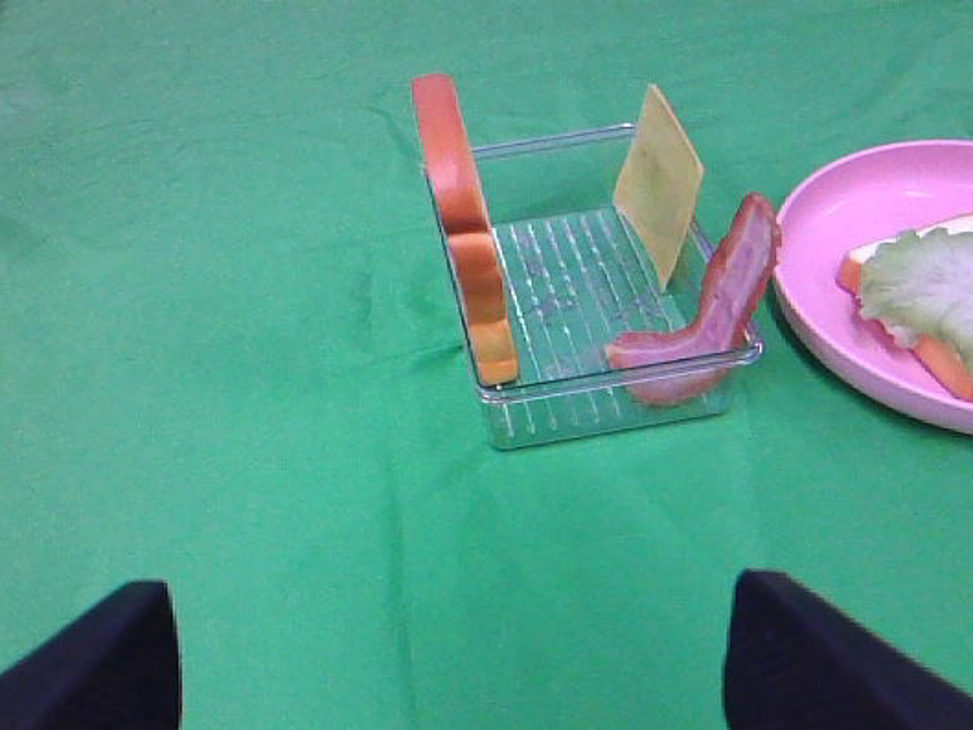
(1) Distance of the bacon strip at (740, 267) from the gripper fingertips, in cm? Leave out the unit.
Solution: 35
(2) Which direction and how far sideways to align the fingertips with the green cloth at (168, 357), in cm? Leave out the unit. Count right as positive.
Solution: -15
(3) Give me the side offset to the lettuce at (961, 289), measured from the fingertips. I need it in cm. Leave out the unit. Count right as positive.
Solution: 25
